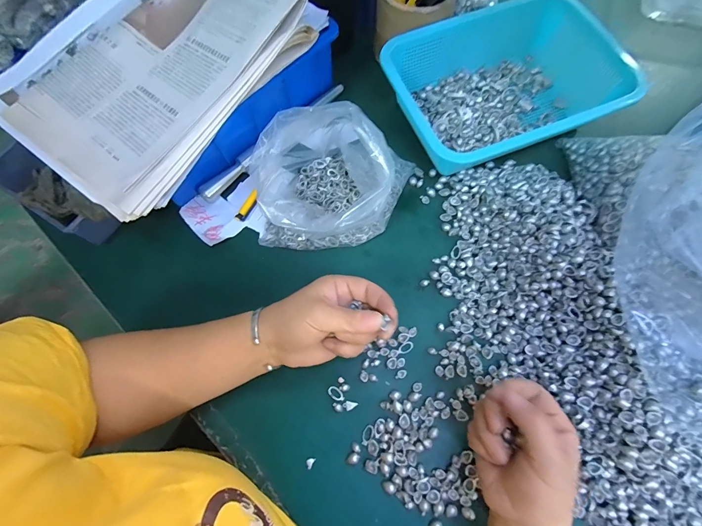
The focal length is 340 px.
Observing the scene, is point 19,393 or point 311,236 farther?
point 311,236

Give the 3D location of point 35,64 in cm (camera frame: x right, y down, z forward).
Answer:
(-35.3, -22.2, 37.8)

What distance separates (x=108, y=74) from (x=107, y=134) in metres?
0.073

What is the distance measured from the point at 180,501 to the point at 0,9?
1996mm

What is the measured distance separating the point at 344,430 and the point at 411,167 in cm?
31.0

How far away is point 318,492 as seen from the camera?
313 millimetres

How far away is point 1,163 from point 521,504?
622 mm

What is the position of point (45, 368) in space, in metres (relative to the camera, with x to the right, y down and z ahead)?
(-0.201, 0.069, 0.223)

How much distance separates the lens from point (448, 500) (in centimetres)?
30.5

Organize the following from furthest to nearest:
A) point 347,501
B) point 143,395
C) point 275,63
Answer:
point 275,63, point 347,501, point 143,395

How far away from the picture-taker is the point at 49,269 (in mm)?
1164

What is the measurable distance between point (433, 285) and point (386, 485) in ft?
0.654

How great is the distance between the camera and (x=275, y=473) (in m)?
0.319

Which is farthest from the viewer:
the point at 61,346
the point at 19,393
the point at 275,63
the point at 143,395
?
the point at 275,63

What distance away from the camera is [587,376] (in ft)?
1.043

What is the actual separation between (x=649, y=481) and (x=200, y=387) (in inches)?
15.73

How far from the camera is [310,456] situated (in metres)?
0.322

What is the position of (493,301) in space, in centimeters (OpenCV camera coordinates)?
(15.2, 4.1, 36.2)

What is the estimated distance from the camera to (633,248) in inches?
13.44

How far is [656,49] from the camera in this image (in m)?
0.491

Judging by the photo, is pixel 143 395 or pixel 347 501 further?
pixel 347 501

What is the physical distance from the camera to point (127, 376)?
0.888ft

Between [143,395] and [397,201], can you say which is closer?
[143,395]
